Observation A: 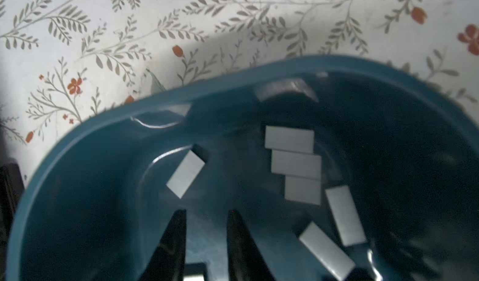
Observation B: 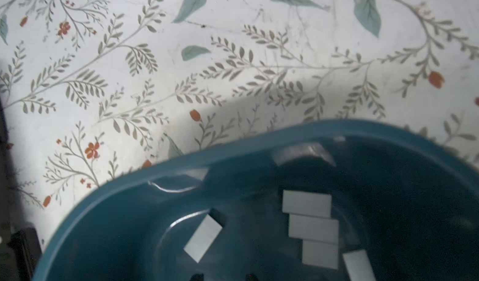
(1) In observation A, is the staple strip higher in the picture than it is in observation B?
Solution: yes
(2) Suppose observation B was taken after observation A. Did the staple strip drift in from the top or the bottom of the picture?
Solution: the top
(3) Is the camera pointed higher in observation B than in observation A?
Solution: yes
